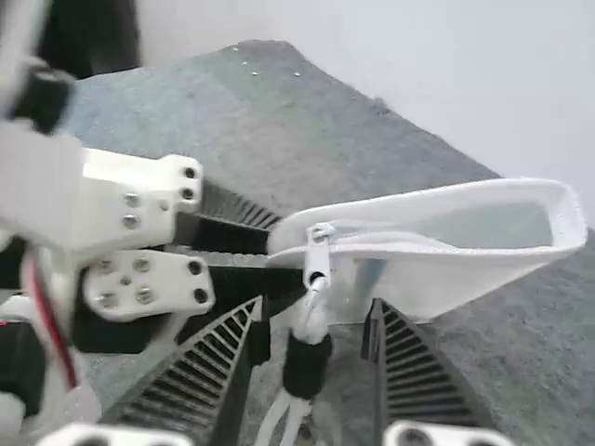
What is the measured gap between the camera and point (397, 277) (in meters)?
0.209

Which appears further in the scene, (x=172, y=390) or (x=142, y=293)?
(x=142, y=293)

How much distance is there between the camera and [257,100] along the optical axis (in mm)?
599

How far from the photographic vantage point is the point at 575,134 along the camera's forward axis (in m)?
0.451

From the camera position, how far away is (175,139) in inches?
20.43

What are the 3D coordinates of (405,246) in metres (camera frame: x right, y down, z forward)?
(0.041, 0.010, 0.173)

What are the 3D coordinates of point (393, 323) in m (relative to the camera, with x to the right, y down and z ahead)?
(0.023, 0.027, 0.113)

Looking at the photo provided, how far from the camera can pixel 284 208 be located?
440 millimetres

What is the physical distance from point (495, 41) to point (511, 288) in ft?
0.932

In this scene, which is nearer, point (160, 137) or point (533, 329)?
point (533, 329)

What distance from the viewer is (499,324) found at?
0.349 meters

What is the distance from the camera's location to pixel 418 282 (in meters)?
0.215

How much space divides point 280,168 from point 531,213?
0.335m

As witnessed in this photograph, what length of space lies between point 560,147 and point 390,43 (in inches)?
10.38

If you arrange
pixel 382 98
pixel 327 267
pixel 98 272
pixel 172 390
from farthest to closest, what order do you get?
pixel 382 98 > pixel 327 267 > pixel 98 272 > pixel 172 390

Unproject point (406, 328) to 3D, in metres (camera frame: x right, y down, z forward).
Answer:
(0.026, 0.027, 0.110)

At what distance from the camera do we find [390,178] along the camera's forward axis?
49.8cm

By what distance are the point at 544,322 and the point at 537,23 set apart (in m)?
0.306

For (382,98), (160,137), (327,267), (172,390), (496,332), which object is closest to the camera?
(172,390)

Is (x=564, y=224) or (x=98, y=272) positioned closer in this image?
(x=98, y=272)

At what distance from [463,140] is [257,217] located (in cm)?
45.2

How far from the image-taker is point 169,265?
0.135 meters

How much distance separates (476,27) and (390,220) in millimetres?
416
